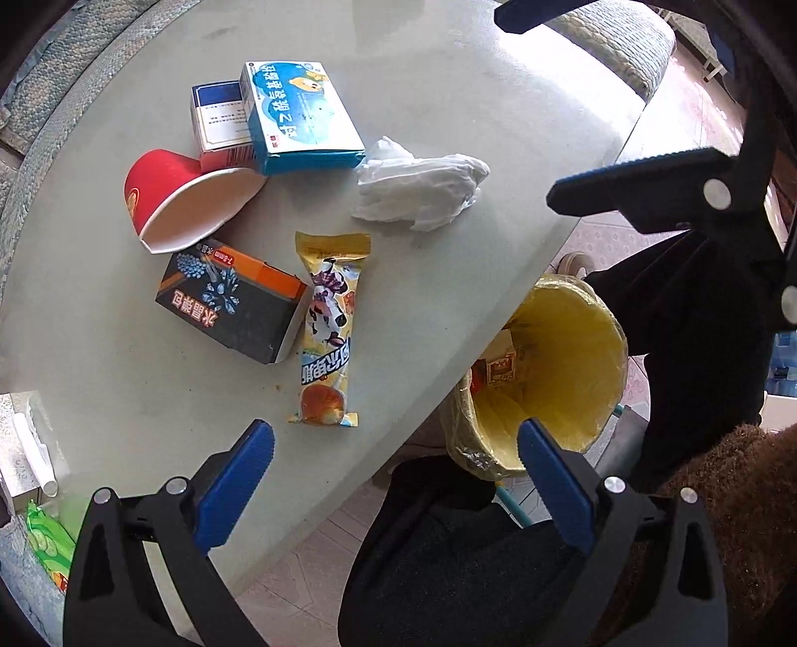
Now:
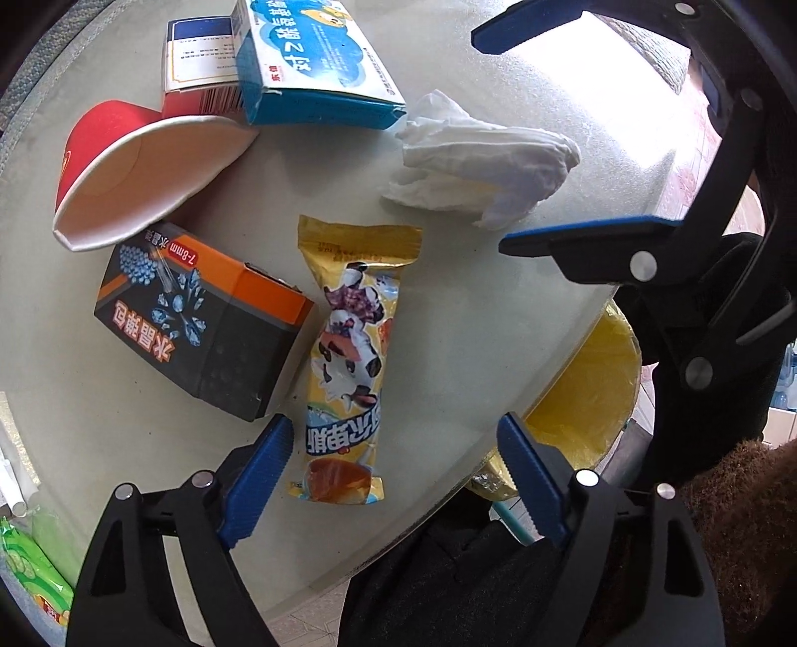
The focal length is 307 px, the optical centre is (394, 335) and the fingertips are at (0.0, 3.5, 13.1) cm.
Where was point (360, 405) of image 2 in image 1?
[333, 345]
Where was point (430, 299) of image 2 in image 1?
[385, 281]
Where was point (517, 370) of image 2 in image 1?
[455, 330]
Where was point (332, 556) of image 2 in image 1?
[322, 486]
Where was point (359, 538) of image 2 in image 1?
[342, 467]
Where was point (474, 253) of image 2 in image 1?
[416, 248]
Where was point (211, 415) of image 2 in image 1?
[239, 372]
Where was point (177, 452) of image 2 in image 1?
[208, 405]
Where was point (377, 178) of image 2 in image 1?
[351, 202]
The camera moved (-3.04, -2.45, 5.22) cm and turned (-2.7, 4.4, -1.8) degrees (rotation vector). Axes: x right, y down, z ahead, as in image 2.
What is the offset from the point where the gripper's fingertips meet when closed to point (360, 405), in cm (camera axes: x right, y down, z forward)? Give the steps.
Same point in image 1: (333, 345)
Lens distortion: small
With the camera's turn undone = (333, 345) rotated by (2.7, -4.4, 1.8) degrees = (308, 328)
Parallax in y = 328 - 405 = -77 px
Pixels from centre = 328 - 335 = -7 px
Depth = (focal length * move down - pixels from centre * move ahead) / parallax = (307 * (-2.45) - (-7) * 5.22) / (-77) = (-752.15 - (-36.54)) / (-77) = -715.61 / (-77) = 9.3 cm
Right of the camera = (x - centre x) * depth / focal length = (360 - 394) * 9.3 / 307 = -1.0 cm
Down from the camera = (y - centre y) * depth / focal length = (405 - 335) * 9.3 / 307 = 2.1 cm
From the fingertips = (right, down, depth) - fingertips = (-1.0, 2.1, 9.3) - (0.0, 3.5, 13.1) = (-1.0, -1.4, -3.8) cm
Between the fingers? no
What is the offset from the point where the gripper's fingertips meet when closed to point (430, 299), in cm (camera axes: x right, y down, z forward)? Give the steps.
Same point in image 1: (385, 281)
Lens distortion: small
With the camera's turn undone = (385, 281) rotated by (2.7, -4.4, 1.8) degrees = (363, 265)
Parallax in x = 363 - 430 = -67 px
Pixels from centre = 363 - 394 = -31 px
Depth = (focal length * move right - pixels from centre * move ahead) / parallax = (307 * (-3.04) - (-31) * 5.22) / (-67) = (-933.28 - (-161.82)) / (-67) = -771.46 / (-67) = 11.5 cm
Right of the camera = (x - centre x) * depth / focal length = (430 - 394) * 11.5 / 307 = 1.3 cm
Down from the camera = (y - centre y) * depth / focal length = (299 - 335) * 11.5 / 307 = -1.3 cm
From the fingertips = (right, down, depth) - fingertips = (1.3, -1.3, 11.5) - (0.0, 3.5, 13.1) = (1.3, -4.8, -1.6) cm
Between the fingers? no
